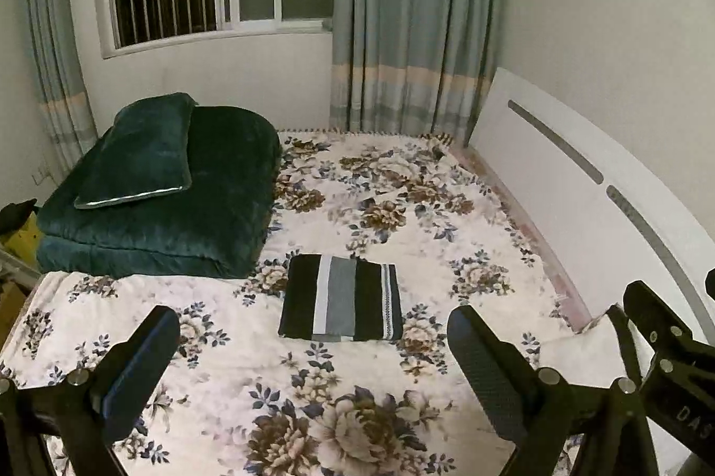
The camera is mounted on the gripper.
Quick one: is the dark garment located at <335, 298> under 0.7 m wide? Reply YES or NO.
YES
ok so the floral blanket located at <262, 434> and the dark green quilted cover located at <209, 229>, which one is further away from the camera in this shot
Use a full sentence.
Checking the floral blanket located at <262, 434> against the dark green quilted cover located at <209, 229>, the farther from the camera turns out to be the dark green quilted cover.
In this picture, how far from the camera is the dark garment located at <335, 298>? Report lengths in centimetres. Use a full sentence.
From where the picture was taken, the dark garment located at <335, 298> is about 78.5 cm away.
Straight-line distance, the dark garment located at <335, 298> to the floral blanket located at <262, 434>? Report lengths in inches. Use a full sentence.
The 3D distance between the dark garment located at <335, 298> and the floral blanket located at <262, 434> comes to 14.9 in.
